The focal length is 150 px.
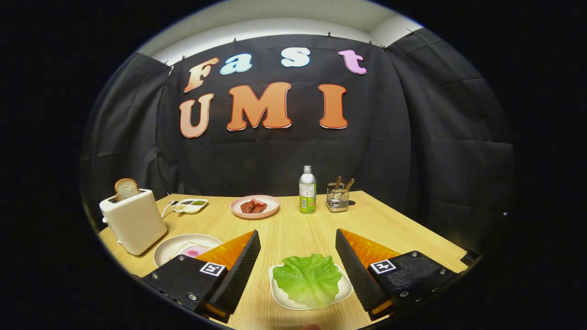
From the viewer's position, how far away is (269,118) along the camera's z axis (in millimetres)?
756

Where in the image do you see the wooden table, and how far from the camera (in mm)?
(293,229), 435 mm

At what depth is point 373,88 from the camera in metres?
0.68

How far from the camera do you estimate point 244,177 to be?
829 millimetres

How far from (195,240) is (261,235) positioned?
0.639 feet

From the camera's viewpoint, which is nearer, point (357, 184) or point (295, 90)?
point (295, 90)

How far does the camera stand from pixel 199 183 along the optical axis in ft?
2.81

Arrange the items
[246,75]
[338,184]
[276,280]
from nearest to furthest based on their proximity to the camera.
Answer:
[276,280], [338,184], [246,75]

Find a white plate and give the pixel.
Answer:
(170, 248)

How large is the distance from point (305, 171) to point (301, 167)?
0.951 ft

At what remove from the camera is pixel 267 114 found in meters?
0.75

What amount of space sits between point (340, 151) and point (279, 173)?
0.36 m

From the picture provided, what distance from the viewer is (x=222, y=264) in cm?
7.3

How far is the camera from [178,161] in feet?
2.75

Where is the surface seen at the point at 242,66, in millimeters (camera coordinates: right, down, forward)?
(-362, -784, 698)

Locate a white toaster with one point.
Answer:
[133,221]

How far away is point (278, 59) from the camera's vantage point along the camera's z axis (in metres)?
0.68

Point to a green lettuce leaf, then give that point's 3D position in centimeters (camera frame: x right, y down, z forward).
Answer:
(308, 278), at (2.0, 22.4, 20.4)

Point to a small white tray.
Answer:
(280, 298)

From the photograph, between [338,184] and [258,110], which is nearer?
[338,184]

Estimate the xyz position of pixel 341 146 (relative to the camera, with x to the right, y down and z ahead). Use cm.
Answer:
(23.9, -15.3, 77.9)

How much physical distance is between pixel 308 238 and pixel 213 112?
92.1cm
